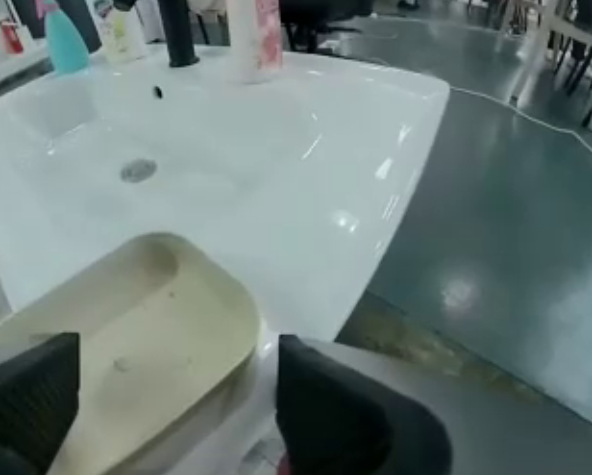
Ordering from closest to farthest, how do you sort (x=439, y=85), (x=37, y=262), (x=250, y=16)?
(x=37, y=262) → (x=250, y=16) → (x=439, y=85)

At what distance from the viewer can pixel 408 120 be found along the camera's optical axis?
24.0cm

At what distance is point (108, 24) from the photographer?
1.087 ft

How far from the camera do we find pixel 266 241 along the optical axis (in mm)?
163

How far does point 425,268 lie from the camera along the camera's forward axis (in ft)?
2.675

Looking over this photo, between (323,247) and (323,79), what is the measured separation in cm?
20.9

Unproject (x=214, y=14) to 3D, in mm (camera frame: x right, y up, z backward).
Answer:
(-355, 1225, -1288)

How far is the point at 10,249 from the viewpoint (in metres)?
0.133

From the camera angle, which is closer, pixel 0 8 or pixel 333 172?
pixel 333 172

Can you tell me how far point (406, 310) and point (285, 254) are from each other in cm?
66.1

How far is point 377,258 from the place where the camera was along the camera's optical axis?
159 millimetres

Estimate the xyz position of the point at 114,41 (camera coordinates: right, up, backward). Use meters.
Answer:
(-0.283, 0.337, -0.354)

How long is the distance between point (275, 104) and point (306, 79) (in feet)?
0.200

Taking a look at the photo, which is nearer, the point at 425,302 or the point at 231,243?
the point at 231,243

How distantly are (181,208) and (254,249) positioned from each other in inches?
2.30

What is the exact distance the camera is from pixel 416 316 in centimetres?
73.0

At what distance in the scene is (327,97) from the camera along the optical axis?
265mm

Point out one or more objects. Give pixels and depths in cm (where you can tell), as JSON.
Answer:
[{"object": "cream oval dish", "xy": [139, 345]}, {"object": "teal spray bottle", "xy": [64, 29], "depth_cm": 34.0}, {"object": "white sink counter", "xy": [329, 183], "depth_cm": 19.3}]
